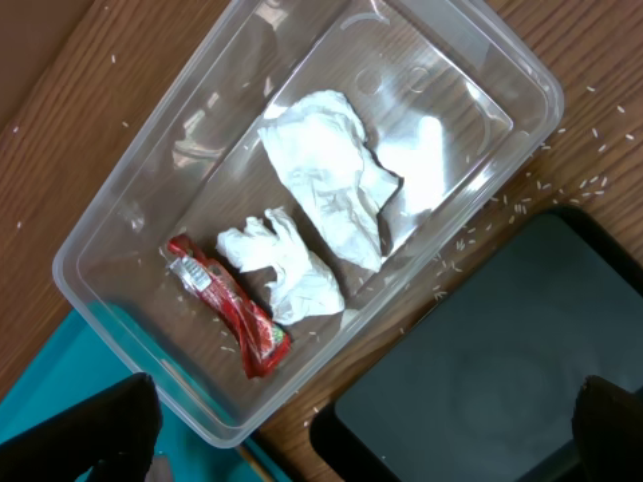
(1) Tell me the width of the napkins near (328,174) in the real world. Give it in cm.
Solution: Best guess: 6.6 cm.
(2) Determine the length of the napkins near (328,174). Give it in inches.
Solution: 4.8 in end to end.
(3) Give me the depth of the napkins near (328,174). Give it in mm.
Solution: Somewhere near 328 mm.
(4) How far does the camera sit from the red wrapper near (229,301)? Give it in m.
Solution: Maybe 0.366 m.
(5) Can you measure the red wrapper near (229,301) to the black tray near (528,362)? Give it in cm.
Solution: Roughly 24.6 cm in a straight line.
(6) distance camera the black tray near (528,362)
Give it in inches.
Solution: Maybe 13.3 in.
